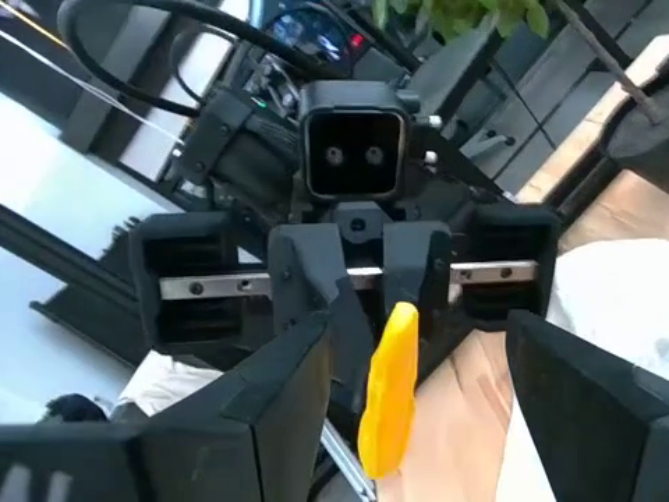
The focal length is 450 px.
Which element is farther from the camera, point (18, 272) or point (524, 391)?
point (18, 272)

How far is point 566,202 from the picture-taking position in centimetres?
61.0

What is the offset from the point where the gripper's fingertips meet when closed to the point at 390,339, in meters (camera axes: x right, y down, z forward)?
(-0.007, 0.004, 0.010)

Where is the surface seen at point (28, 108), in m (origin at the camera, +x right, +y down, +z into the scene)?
(-1.936, -0.910, 3.070)

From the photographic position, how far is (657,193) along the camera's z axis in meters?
0.490

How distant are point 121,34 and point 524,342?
3.493 meters

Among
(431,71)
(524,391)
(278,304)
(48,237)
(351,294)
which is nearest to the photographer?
(524,391)

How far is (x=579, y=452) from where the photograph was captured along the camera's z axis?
2.78 inches

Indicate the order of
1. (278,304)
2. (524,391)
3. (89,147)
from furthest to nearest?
(89,147) > (278,304) > (524,391)

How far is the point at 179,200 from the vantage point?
3368 millimetres

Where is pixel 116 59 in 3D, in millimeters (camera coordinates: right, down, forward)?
(-1386, -1227, 3032)

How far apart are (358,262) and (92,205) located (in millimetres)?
3337

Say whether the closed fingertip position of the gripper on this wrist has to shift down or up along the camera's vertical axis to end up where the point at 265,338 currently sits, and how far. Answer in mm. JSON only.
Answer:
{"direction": "down", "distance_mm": 23}

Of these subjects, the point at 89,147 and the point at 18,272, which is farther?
the point at 89,147

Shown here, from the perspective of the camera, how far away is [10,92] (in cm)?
303.8

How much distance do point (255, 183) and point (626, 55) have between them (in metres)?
2.879

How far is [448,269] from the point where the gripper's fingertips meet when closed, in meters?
0.084

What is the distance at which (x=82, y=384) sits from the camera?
269.1 centimetres

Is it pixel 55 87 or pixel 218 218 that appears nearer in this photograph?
pixel 218 218

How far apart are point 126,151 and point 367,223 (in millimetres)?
3432

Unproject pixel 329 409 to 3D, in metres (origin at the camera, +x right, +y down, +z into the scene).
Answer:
(-0.006, 0.245, 0.705)

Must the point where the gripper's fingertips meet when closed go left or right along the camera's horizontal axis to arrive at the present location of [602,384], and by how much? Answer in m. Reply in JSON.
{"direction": "right", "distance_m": 0.019}

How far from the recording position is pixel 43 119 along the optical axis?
3.103 m

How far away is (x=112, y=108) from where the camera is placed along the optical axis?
10.241 ft

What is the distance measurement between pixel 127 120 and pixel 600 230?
3.259 m

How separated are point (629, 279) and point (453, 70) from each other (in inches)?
35.75

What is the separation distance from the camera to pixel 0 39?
293.3 centimetres
